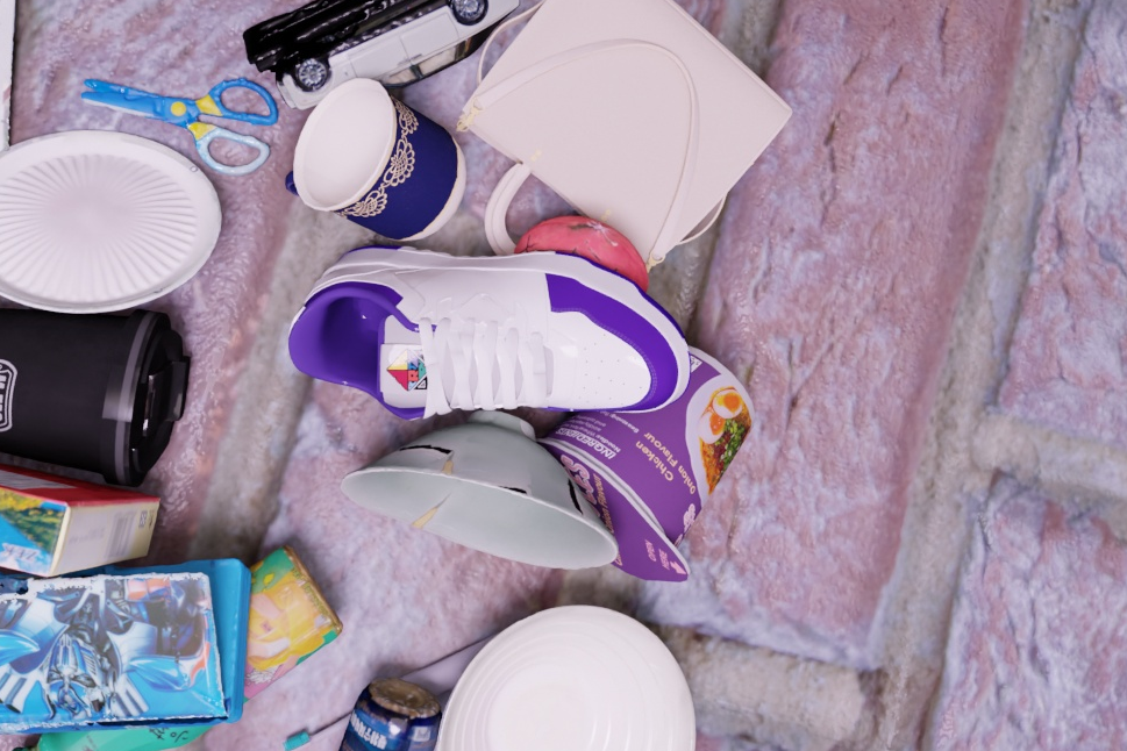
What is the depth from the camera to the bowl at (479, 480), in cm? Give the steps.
Edges: (360, 468), (611, 562)
Actual size parallel to the image plane ≈ 16.4 cm
Size in the image = √((611 - 360)² + (562 - 468)²) = 268 px
Focal length ≈ 1070 px
Distance = focal length · actual size / size in the image = 1070 · 16.4 / 268 = 65.5 cm
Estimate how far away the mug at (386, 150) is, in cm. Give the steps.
Edges: (300, 132), (462, 196)
Actual size parallel to the image plane ≈ 11.3 cm
Size in the image = √((462 - 300)² + (196 - 132)²) = 174 px
Distance = focal length · actual size / size in the image = 1070 · 11.3 / 174 = 69.5 cm
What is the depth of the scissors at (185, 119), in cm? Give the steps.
Edges: (82, 99), (274, 98)
Actual size parallel to the image plane ≈ 12.6 cm
Size in the image = √((274 - 82)² + (99 - 98)²) = 192 px
Distance = focal length · actual size / size in the image = 1070 · 12.6 / 192 = 70.2 cm
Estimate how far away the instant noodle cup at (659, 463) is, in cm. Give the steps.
Edges: (586, 496), (750, 397)
Actual size parallel to the image plane ≈ 12.6 cm
Size in the image = √((750 - 586)² + (496 - 397)²) = 192 px
Distance = focal length · actual size / size in the image = 1070 · 12.6 / 192 = 70.2 cm
